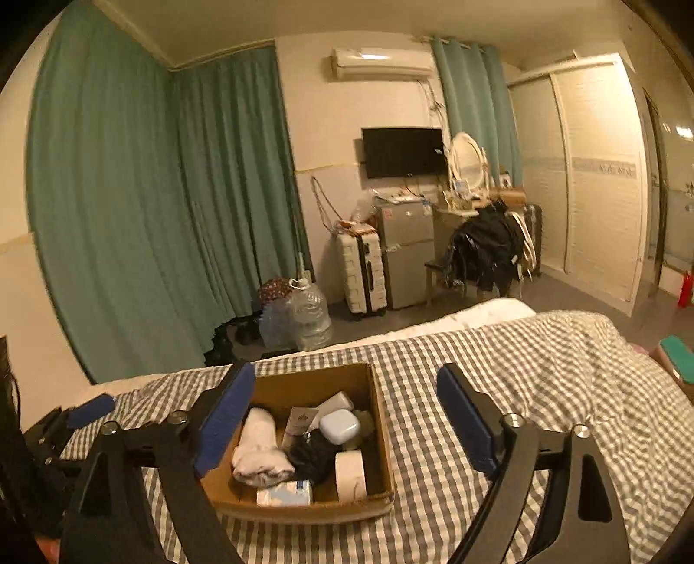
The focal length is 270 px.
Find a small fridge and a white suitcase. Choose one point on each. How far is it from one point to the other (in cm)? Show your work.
Small fridge: pixel (406, 226), depth ≈ 181.7 cm
White suitcase: pixel (360, 251), depth ≈ 177.2 cm
Offset in the image plane ≈ 38.2 cm
Depth offset = 181.7 - 177.2 = 4.5 cm
Total distance = √(offset in the image plane² + depth offset²) = √(38.2² + 4.5²) = 38.5 cm
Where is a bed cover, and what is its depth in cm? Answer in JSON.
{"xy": [562, 368], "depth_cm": 34.5}
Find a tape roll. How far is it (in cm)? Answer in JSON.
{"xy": [350, 477], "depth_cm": 22.8}
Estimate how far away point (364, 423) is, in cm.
32.4
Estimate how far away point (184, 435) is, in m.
0.069
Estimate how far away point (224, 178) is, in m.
1.875
